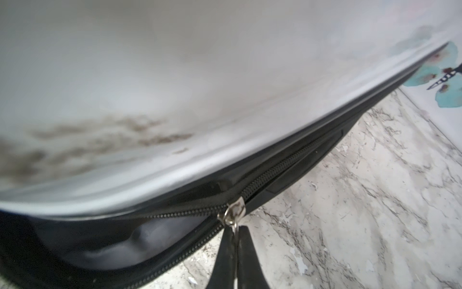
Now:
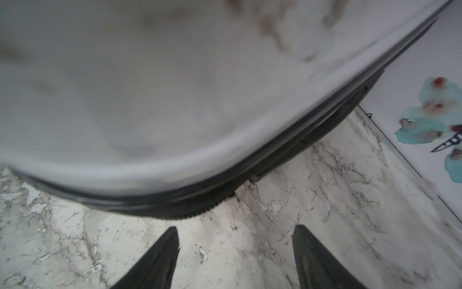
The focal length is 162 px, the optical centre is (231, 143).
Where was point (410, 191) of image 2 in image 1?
[416, 119]
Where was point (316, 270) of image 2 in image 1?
on the gripper
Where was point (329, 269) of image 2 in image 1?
on the gripper
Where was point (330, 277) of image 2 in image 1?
on the gripper
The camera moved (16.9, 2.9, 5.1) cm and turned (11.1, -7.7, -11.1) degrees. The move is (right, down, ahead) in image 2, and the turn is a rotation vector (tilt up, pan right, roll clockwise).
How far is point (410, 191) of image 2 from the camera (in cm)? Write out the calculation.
In image 1: (416, 119)
Lens distortion: small
With the camera's turn undone = (416, 119) rotated by (-11.1, 7.7, 11.1) degrees = (477, 195)
Parallax in x = 477 - 410 = 67 px
Pixels from centre = 477 - 231 = 246 px
Depth = (focal length × move right - pixels from centre × move ahead) / parallax = (162 × 16.9 - 246 × 5.1) / 67 = (2737.8 - 1254.6) / 67 = 1483.2 / 67 = 22.1 cm
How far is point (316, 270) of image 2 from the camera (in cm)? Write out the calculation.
In image 1: it moves with the camera, so can't triangulate
Estimated depth ≈ 7.4 cm
